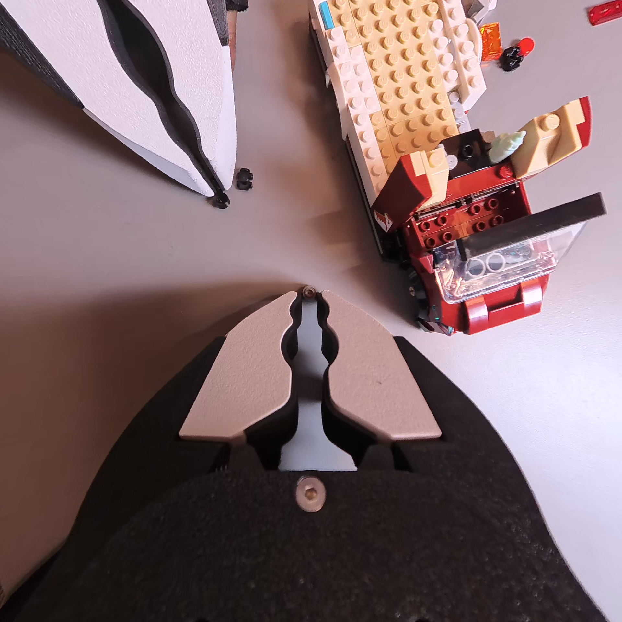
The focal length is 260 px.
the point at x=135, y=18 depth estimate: 13.3 cm
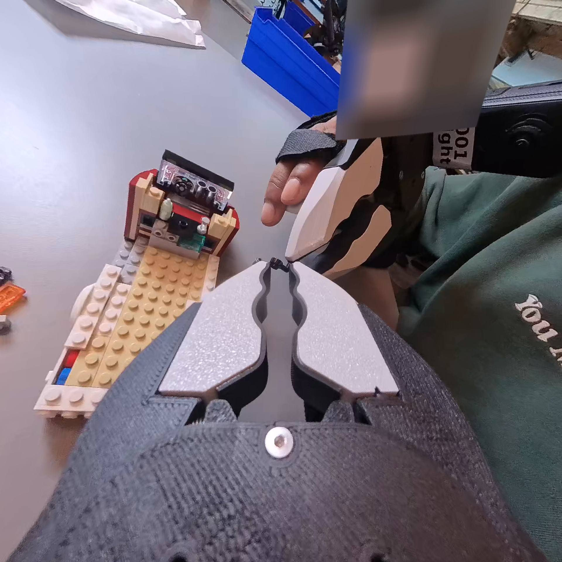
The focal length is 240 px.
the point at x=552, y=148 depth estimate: 12.5 cm
